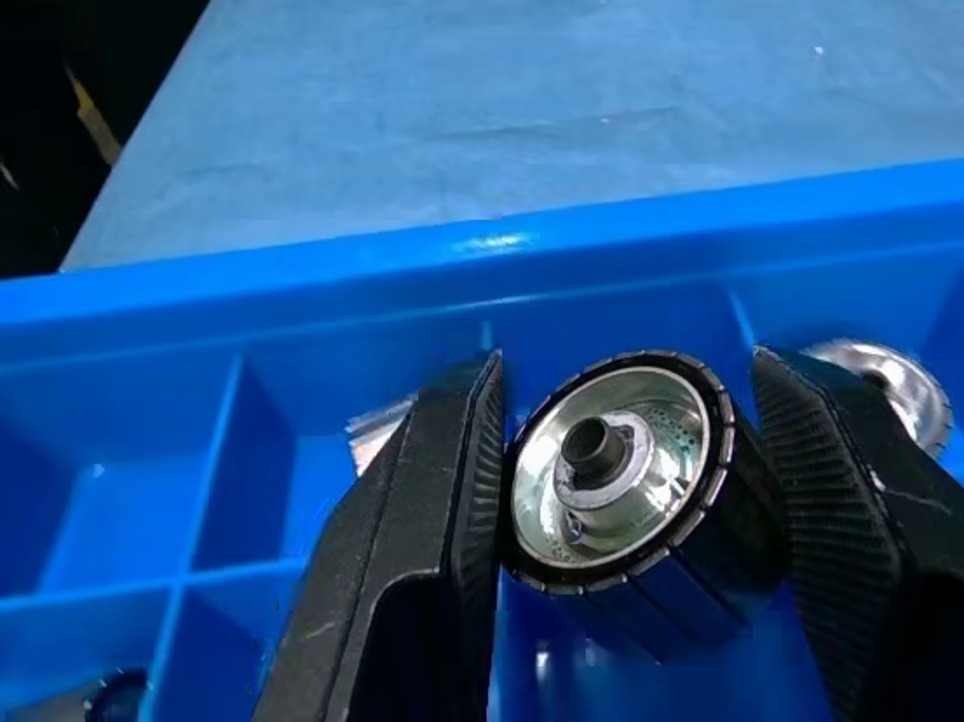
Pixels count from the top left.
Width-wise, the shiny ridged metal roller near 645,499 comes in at 1.5 in.
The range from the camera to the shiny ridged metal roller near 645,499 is 3.1 in.
